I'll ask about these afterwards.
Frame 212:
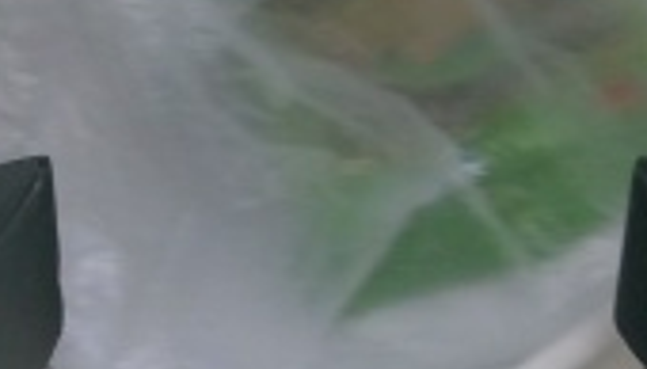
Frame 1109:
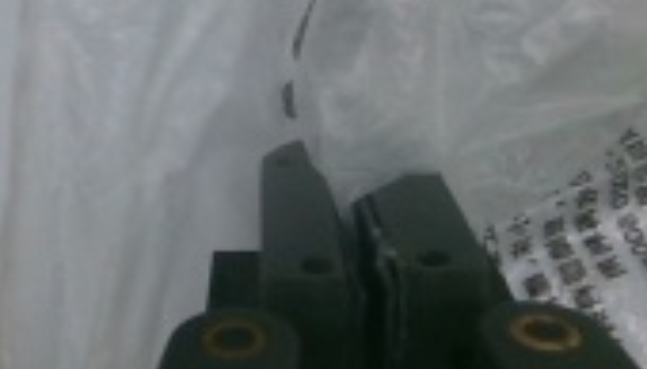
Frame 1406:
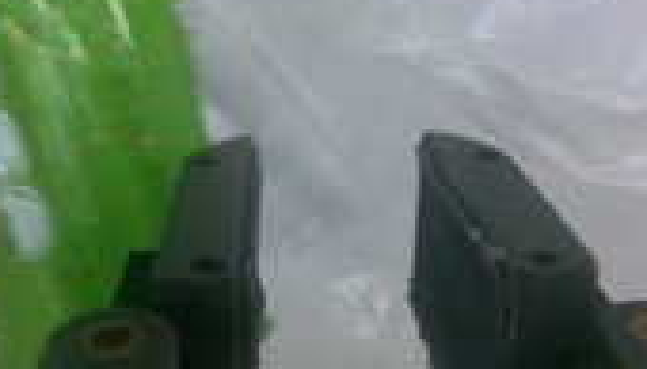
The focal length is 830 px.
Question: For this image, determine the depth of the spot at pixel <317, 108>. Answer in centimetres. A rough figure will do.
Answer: 19 cm

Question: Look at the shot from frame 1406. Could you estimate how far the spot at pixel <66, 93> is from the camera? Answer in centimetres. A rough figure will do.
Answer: 9 cm

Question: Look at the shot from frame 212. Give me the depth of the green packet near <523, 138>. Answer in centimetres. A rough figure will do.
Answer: 20 cm

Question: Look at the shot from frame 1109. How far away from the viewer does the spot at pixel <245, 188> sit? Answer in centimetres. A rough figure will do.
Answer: 11 cm

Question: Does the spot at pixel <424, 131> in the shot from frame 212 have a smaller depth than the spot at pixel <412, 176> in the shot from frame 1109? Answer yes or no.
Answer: no

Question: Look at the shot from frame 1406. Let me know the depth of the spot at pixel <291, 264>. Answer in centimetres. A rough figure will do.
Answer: 19 cm

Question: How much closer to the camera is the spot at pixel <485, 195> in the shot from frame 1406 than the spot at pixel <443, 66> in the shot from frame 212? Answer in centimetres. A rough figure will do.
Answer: 12 cm

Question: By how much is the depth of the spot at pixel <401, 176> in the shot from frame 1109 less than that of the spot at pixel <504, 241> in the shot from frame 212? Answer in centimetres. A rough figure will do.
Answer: 10 cm

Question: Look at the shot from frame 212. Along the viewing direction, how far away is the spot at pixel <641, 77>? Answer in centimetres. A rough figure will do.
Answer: 21 cm

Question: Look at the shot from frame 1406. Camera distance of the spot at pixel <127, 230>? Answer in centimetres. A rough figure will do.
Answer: 10 cm

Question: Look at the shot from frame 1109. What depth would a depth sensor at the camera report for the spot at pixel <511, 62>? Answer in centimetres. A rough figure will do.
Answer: 11 cm

